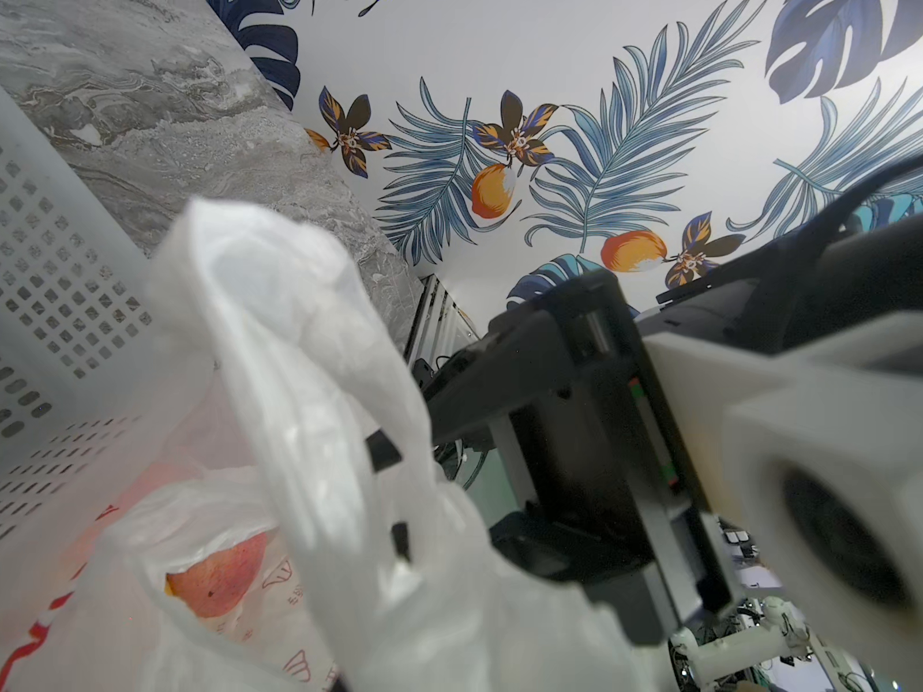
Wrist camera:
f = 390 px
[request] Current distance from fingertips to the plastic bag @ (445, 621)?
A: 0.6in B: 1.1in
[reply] B: 1.1in
